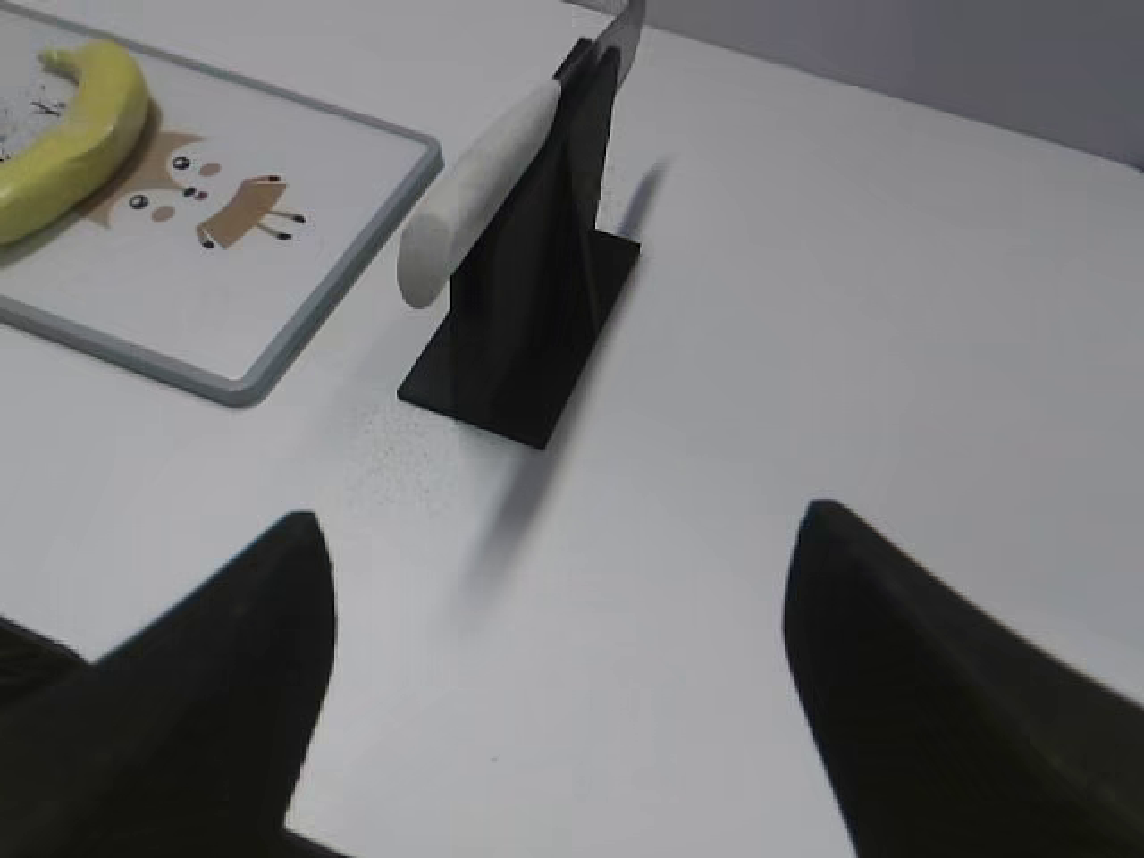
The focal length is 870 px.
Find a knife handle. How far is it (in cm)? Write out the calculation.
Pixel: (474, 197)
Opposite edges: (447, 168), (500, 204)
Size in pixels = √((500 - 447)² + (204 - 168)²) = 64 px
Physical size ≈ 2.2 cm
Distance from the camera = focal length · physical size / size in pixels = 870 · 2.2 / 64 = 29.9 cm
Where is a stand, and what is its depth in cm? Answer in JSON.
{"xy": [526, 304], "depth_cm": 40.1}
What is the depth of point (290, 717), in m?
0.103
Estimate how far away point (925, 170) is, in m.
0.568
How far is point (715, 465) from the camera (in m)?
0.415
